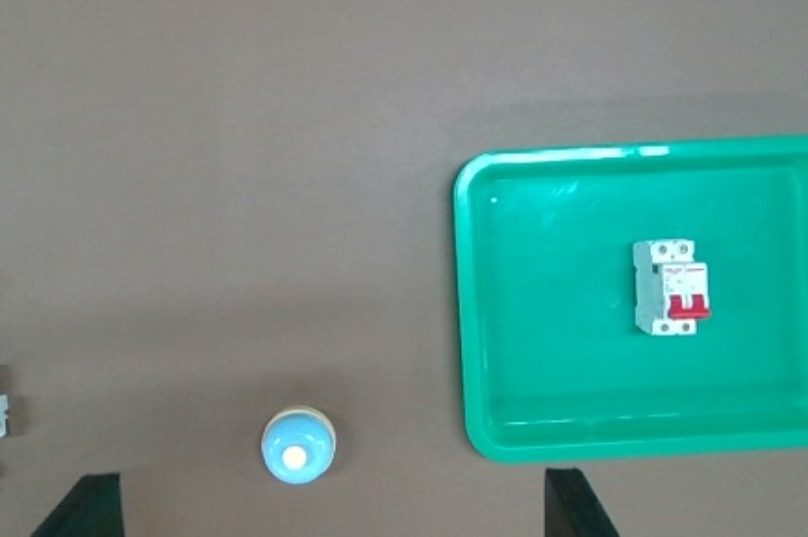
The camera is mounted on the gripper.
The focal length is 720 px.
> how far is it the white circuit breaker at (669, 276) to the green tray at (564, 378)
approx. 0.132 m
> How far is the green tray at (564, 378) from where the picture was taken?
approx. 0.632 m
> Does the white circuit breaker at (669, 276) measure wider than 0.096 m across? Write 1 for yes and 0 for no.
0
